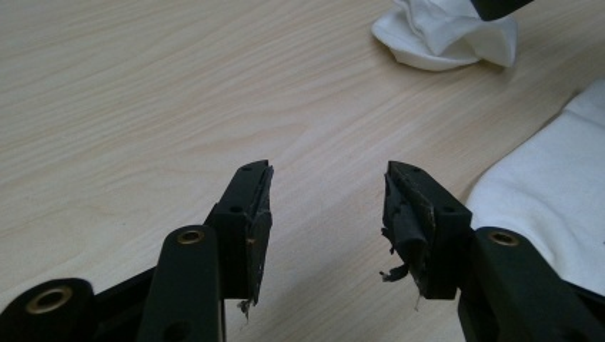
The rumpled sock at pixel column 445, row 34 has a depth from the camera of 193mm.
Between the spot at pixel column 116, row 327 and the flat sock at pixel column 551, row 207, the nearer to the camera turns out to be the spot at pixel column 116, row 327.
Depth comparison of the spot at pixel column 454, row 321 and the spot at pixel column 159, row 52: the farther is the spot at pixel column 159, row 52.
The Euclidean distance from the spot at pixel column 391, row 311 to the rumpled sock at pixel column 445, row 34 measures 167mm.
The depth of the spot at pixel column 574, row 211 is 153mm.
